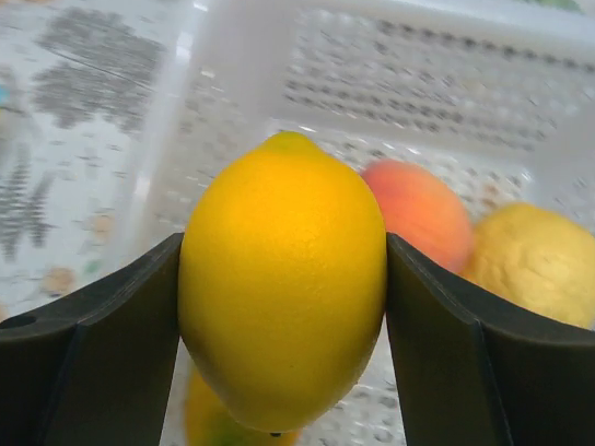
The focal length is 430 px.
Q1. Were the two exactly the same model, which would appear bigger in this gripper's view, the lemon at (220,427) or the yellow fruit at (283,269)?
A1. the yellow fruit

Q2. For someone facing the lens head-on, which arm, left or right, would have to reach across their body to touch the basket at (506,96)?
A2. right

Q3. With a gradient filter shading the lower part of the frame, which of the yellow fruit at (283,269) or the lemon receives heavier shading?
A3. the lemon

